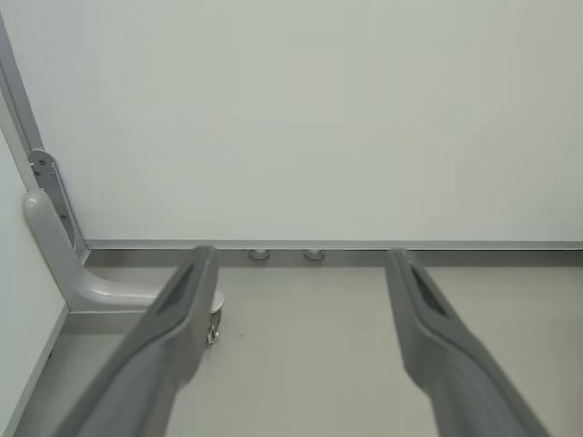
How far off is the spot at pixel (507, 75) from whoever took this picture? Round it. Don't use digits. Twenty-one inches
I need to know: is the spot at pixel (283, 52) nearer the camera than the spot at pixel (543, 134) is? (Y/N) Y
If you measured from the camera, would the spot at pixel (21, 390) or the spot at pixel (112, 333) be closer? The spot at pixel (21, 390)
